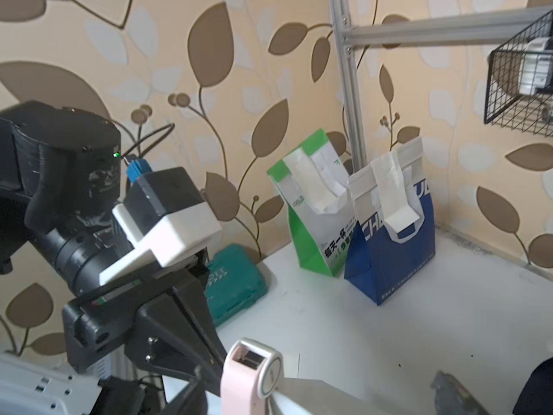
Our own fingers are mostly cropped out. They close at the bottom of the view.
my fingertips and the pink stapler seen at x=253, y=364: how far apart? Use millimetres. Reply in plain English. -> Right now, the pink stapler seen at x=253, y=364 is 97 millimetres from the gripper tips.
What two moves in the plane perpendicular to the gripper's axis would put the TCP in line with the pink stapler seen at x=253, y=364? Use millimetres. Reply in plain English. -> The alignment correction needed for the pink stapler seen at x=253, y=364 in the gripper's frame is 40 millimetres left and 62 millimetres down.
